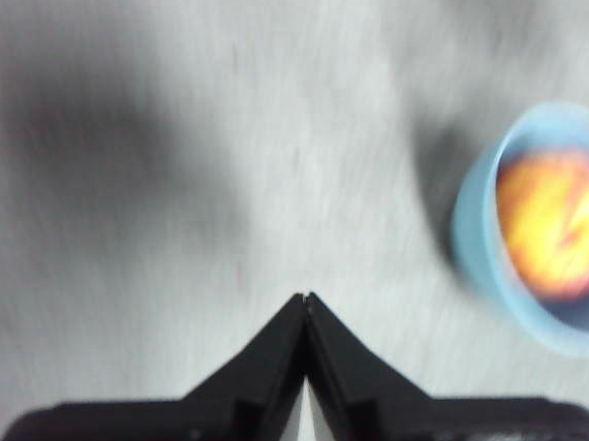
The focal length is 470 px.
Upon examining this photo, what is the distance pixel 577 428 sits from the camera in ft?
0.171

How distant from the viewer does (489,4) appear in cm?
33.1

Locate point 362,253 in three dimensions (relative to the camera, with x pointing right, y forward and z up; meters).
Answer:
(0.038, 0.260, -0.018)

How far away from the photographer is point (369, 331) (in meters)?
0.253

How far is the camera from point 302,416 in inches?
9.10

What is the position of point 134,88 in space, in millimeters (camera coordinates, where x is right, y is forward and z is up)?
(-77, 230, 64)

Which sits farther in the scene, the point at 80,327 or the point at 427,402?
the point at 80,327

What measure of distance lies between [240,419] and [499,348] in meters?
0.262

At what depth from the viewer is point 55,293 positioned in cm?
20.2

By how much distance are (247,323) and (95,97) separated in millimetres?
129

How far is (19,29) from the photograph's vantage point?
215 mm

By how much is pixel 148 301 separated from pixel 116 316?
0.015 meters

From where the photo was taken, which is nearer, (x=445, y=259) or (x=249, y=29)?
(x=249, y=29)

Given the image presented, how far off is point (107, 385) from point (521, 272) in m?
0.202

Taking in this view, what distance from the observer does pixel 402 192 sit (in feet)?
0.909

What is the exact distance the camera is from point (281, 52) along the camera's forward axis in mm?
263

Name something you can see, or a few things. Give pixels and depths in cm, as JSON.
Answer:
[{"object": "blue bowl", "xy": [475, 224], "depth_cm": 23.0}]

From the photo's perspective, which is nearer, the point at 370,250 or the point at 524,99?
the point at 370,250
